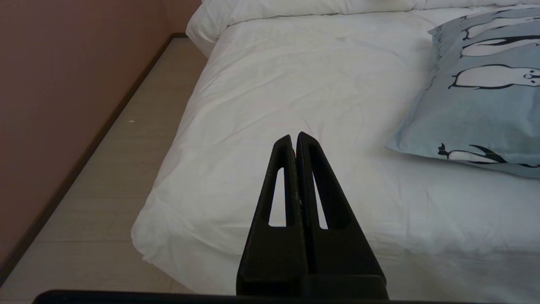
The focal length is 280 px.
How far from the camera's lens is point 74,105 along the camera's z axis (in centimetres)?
121.5

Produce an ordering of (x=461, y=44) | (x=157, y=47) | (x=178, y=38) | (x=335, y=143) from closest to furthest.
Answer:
(x=335, y=143) < (x=461, y=44) < (x=157, y=47) < (x=178, y=38)

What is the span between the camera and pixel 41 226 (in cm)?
102.2

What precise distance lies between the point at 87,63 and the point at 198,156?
1.213m

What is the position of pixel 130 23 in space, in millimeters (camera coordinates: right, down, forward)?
(-879, -829, 1700)

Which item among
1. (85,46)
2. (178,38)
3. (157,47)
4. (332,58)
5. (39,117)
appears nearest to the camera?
(332,58)

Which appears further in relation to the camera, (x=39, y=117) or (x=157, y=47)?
(x=157, y=47)

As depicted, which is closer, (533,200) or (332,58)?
(533,200)

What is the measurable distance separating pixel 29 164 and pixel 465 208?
1.322 m

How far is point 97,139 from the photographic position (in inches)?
52.85

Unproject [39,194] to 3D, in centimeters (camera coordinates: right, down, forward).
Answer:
(-88.5, 15.0, 103.2)

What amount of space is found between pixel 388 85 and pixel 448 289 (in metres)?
0.428

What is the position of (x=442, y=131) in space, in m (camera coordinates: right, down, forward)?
(0.255, -0.035, 0.395)

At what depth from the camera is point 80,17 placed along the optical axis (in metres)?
1.266

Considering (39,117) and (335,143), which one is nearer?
(335,143)

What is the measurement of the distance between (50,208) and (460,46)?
55.96 inches

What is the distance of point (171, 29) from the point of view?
232.2cm

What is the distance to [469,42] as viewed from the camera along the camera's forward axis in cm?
51.8

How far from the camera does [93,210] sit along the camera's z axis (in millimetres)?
1065

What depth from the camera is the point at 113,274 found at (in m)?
0.886

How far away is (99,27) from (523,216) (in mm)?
1780

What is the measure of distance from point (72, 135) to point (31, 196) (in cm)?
31.3

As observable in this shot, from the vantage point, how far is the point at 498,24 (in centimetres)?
51.9
